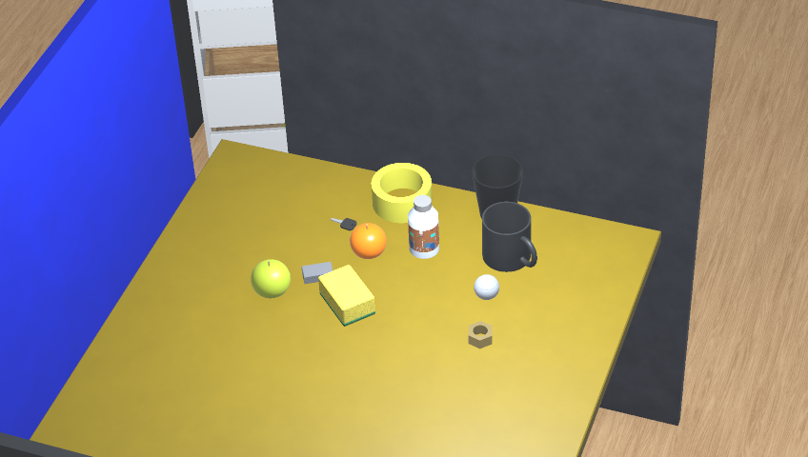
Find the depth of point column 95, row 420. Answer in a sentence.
The distance between the lens and point column 95, row 420 is 10.1 ft.

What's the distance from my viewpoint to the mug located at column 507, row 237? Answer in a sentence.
Judging by eye, the mug located at column 507, row 237 is 10.6 ft from the camera.

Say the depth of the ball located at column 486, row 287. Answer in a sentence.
The range from the camera to the ball located at column 486, row 287 is 10.5 ft.

